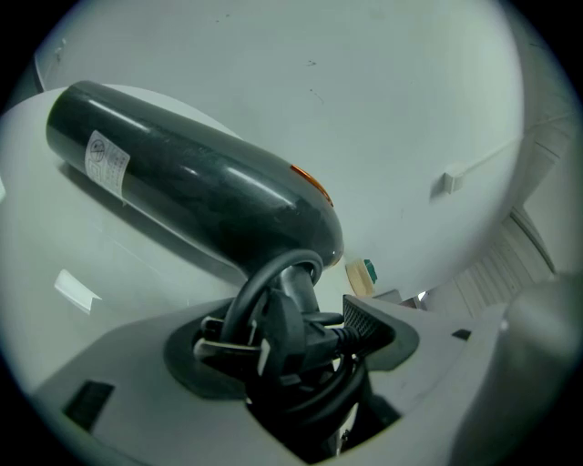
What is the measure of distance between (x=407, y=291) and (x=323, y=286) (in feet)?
5.347

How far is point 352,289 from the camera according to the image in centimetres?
52.6

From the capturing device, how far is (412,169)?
359mm

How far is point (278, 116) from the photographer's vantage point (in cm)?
27.7

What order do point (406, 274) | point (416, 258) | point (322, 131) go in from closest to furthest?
point (322, 131) → point (416, 258) → point (406, 274)

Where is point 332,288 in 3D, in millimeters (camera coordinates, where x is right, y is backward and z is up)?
(103, -344, -153)

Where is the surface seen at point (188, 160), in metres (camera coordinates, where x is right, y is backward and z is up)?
(-0.073, -0.076, 0.050)

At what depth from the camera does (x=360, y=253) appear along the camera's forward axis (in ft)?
2.173

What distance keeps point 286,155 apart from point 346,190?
22.1 cm

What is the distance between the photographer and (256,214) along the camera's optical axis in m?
0.096

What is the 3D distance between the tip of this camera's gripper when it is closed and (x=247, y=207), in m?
0.083

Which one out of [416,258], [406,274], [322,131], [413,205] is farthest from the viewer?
[406,274]

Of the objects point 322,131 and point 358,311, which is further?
point 322,131

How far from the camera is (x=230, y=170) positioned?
0.283 feet

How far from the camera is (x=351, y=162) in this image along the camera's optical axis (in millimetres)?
360

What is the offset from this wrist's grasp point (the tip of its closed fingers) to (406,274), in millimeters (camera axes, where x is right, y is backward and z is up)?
(905, -789, -291)

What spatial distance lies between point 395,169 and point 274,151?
0.385m

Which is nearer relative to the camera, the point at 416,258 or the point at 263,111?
the point at 263,111

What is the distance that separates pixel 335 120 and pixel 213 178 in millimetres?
356

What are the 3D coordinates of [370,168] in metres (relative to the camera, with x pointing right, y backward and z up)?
(0.237, -0.370, 0.194)

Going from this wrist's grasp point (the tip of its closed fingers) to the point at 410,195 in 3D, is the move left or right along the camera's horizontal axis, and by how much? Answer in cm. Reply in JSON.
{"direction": "right", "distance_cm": 44.3}

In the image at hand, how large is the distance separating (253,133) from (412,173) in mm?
519

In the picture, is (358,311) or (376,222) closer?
(358,311)

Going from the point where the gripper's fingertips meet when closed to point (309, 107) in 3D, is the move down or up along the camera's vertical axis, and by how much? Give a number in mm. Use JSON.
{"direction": "up", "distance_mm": 353}

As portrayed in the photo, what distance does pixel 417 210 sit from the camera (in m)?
0.476

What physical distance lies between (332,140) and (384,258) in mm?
698

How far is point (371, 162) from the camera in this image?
35.7cm
